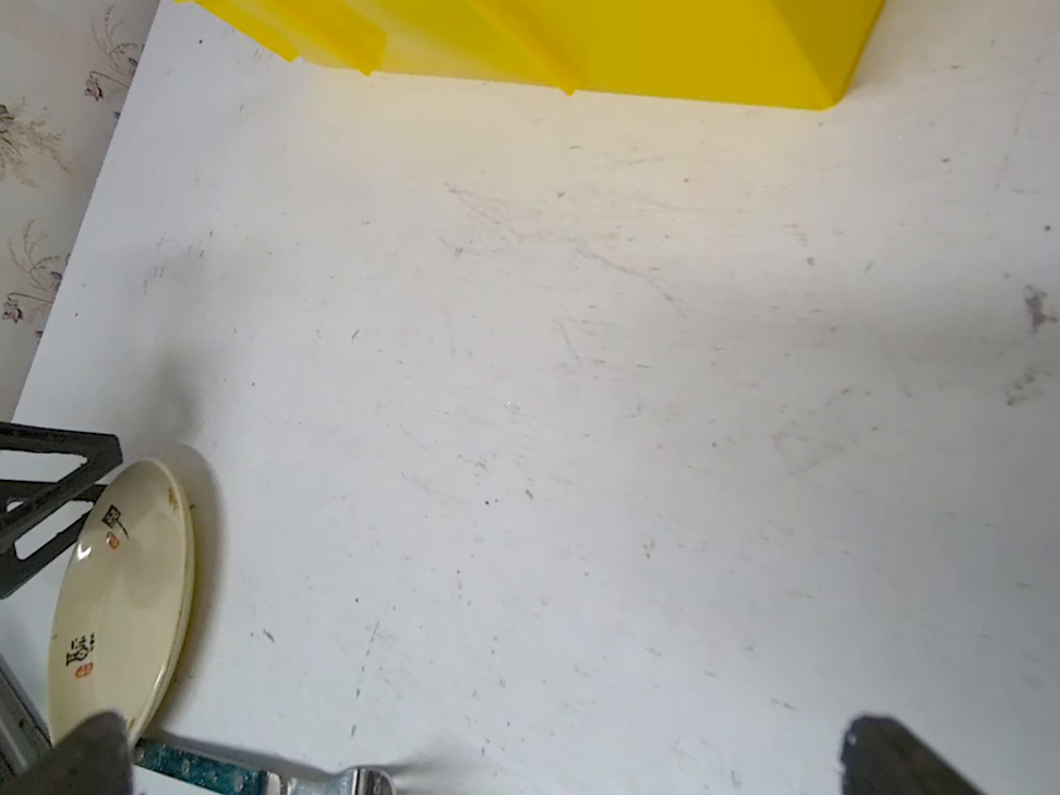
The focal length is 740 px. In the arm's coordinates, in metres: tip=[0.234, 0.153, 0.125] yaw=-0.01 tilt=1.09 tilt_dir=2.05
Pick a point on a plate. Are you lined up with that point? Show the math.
Plate: pixel (121, 619)
Going straight down, the gripper lands at: (807, 725)
Error right in the image ≈ -0.371 m
Error up in the image ≈ 0.045 m
Image right, in the arm's axes = (cos(yaw), sin(yaw)) = (cos(-0.01), sin(-0.01)) = (1.000, -0.010)
Image up, in the arm's axes = (-sin(yaw), cos(yaw)) = (0.010, 1.000)
Move = error right × image right + error up × image up = -0.371 × (1.000, -0.010) + 0.045 × (0.010, 1.000) = (-0.371, 0.049) m
Goal = tip + move = (0.234, 0.153) + (-0.371, 0.049) = (-0.137, 0.202) m
Length of the move = √((-0.371)² + 0.049²) = 0.374 m
Lined up (within 0.02 m)? 0.374 ≥ 0.02, so no
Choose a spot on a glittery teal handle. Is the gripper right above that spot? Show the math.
Glittery teal handle: pixel (194, 769)
Going straight down, the gripper lands at: (807, 725)
Error right in the image ≈ -0.262 m
Error up in the image ≈ -0.020 m
Image right, in the arm's axes = (cos(yaw), sin(yaw)) = (cos(-0.01), sin(-0.01)) = (1.000, -0.010)
Image up, in the arm's axes = (-sin(yaw), cos(yaw)) = (0.010, 1.000)
Move = error right × image right + error up × image up = -0.262 × (1.000, -0.010) + (-0.020) × (0.010, 1.000) = (-0.262, -0.017) m
Goal = tip + move = (0.234, 0.153) + (-0.262, -0.017) = (-0.028, 0.136) m
Length of the move = √((-0.262)² + (-0.017)²) = 0.263 m
Lined up (within 0.02 m)? 0.263 ≥ 0.02, so no
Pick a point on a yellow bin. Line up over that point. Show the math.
Yellow bin: pixel (696, 5)
Going straight down, the gripper lands at: (807, 725)
Error right in the image ≈ 0.023 m (as if seen from straight overhead; perspective puts the point's pixel left of the landing spot)
Error up in the image ≈ 0.155 m
Image right, in the arm's axes = (cos(yaw), sin(yaw)) = (cos(-0.01), sin(-0.01)) = (1.000, -0.010)
Image up, in the arm's axes = (-sin(yaw), cos(yaw)) = (0.010, 1.000)
Move = error right × image right + error up × image up = 0.023 × (1.000, -0.010) + 0.155 × (0.010, 1.000) = (0.025, 0.155) m
Goal = tip + move = (0.234, 0.153) + (0.025, 0.155) = (0.259, 0.308) m
Length of the move = √(0.025² + 0.155²) = 0.157 m
Lined up before moving (within 0.02 m)? 0.157 ≥ 0.02, so no
